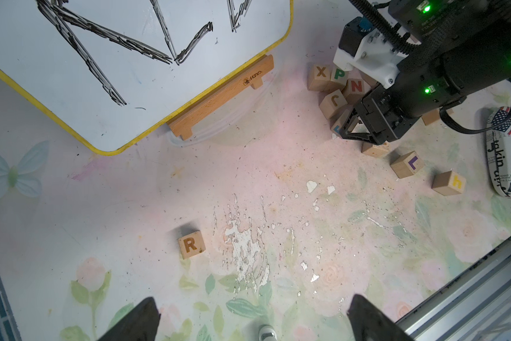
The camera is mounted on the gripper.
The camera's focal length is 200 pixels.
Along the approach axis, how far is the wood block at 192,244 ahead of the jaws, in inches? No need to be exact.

approx. 6 inches

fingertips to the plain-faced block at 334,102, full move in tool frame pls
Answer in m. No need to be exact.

right by 0.14 metres, up by 0.06 metres, forward by 0.30 metres

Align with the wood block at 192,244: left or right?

left

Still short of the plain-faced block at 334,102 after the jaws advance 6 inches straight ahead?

yes

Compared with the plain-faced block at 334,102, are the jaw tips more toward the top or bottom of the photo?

bottom

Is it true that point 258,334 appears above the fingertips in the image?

no

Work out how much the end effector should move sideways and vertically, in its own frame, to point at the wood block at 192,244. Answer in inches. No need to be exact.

left by 3 inches, down by 4 inches

